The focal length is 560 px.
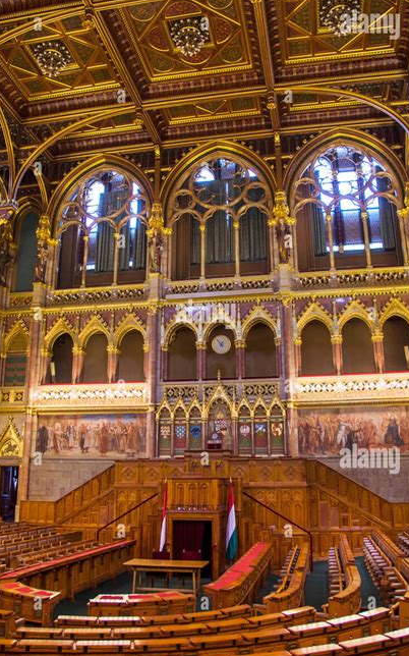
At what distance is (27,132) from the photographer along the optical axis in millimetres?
21979

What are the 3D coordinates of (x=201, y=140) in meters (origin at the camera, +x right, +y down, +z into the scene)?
(-0.10, -7.63, 23.05)

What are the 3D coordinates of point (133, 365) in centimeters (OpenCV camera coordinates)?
(-284, 150, 2260)

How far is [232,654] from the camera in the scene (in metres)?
5.05

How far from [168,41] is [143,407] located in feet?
40.8

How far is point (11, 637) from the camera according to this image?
6.66 metres

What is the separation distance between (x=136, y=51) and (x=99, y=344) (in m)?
10.9

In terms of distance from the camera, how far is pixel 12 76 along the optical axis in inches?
776

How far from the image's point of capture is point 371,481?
18571mm

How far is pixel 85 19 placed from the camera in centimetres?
1625

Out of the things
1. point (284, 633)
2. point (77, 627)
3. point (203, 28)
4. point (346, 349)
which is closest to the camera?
point (284, 633)

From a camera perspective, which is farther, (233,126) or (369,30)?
(233,126)

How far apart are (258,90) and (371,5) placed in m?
4.39

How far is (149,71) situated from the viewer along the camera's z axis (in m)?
19.7

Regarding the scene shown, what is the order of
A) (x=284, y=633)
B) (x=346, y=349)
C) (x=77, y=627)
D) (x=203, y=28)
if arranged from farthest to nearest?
1. (x=346, y=349)
2. (x=203, y=28)
3. (x=77, y=627)
4. (x=284, y=633)

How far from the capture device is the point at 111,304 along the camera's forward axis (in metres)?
22.4

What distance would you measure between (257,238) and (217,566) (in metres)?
14.3

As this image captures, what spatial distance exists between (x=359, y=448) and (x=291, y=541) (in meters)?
5.18

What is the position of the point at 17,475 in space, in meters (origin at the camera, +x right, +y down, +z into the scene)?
(-7.87, 6.20, 23.62)

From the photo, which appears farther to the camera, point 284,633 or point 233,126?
point 233,126

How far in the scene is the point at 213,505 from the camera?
1404 centimetres

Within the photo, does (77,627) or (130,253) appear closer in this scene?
(77,627)

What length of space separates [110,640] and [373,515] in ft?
41.7
